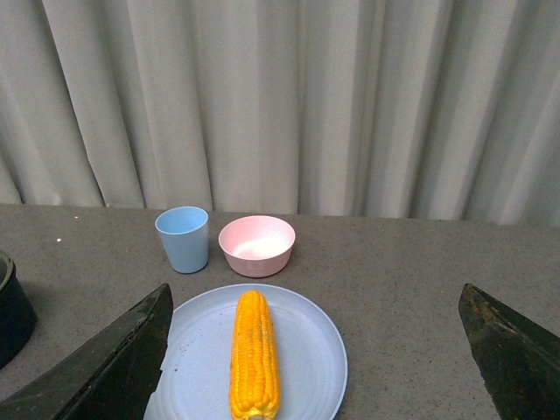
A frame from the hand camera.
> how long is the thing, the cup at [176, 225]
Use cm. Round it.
It measures roughly 10 centimeters.
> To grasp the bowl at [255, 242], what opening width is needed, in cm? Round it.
The bowl at [255, 242]: about 11 centimeters.
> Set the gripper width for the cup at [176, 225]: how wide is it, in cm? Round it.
Probably around 7 centimeters.
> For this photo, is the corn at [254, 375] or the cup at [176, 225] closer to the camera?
The closer one is the corn.
